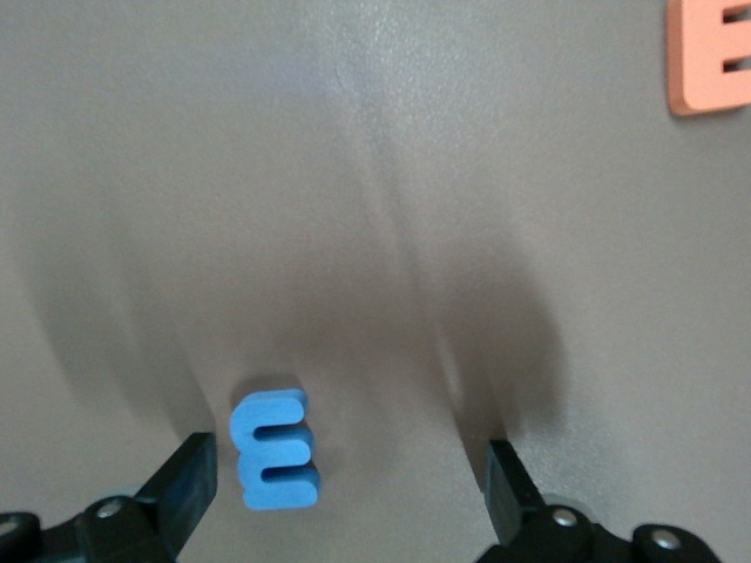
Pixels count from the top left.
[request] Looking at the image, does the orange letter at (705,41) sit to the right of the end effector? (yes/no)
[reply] Yes.
